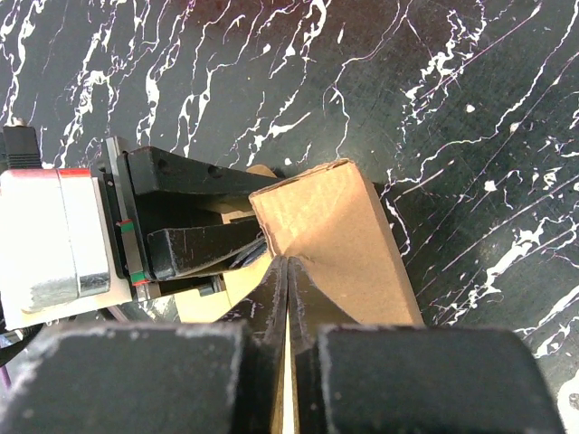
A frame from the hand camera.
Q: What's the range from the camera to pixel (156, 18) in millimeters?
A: Approximately 321 millimeters.
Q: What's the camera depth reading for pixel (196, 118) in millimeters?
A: Approximately 304 millimeters.
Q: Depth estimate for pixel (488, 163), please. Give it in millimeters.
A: Approximately 211 millimeters.
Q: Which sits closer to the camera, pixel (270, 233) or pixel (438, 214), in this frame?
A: Pixel (270, 233).
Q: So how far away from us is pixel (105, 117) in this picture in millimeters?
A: Approximately 353 millimeters.
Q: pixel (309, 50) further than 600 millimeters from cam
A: No.
